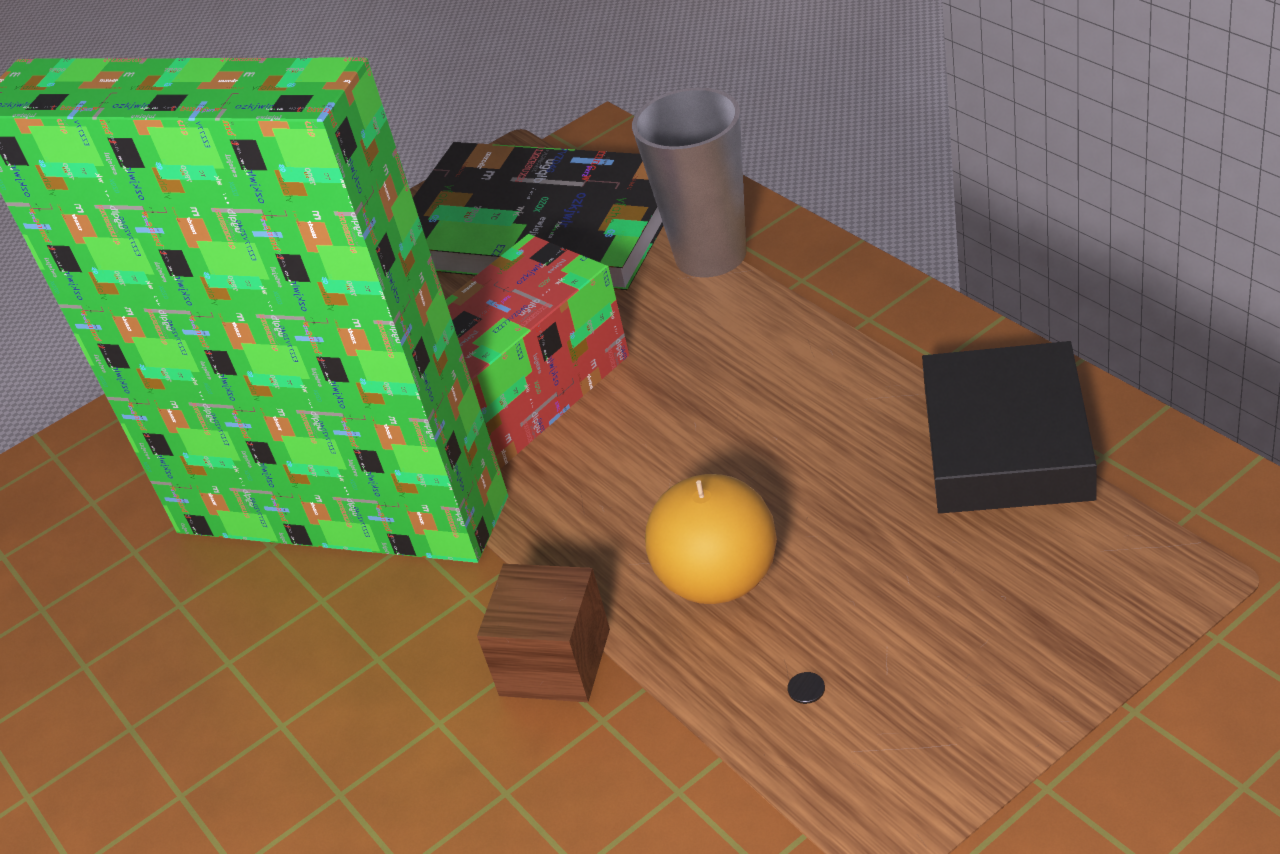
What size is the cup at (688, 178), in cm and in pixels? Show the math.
True size ≈ 11.6 cm
Edge pixels: (684, 89), (693, 275)
Size in the image = √((693 − 684)² + (275 − 89)²) = 186 px
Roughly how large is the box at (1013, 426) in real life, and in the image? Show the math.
True size ≈ 8.2 cm
Edge pixels: (930, 435), (1086, 420)
Size in the image = √((1086 − 930)² + (435 − 420)²) = 157 px
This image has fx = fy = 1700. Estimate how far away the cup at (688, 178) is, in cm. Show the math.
Depth = focal length × true size / size in the image = 1700 × 11.6 / 186 = 106.0 cm
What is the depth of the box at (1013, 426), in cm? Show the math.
Depth = focal length × true size / size in the image = 1700 × 8.2 / 157 = 88.8 cm
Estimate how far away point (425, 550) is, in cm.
94.2
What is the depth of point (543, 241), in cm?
102.5
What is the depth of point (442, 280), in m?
1.135
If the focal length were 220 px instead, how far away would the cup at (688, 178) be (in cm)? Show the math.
Depth = focal length × true size / size in the image = 220 × 11.6 / 186 = 13.7 cm
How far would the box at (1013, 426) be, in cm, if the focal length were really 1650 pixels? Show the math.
Depth = focal length × true size / size in the image = 1650 × 8.2 / 157 = 86.2 cm
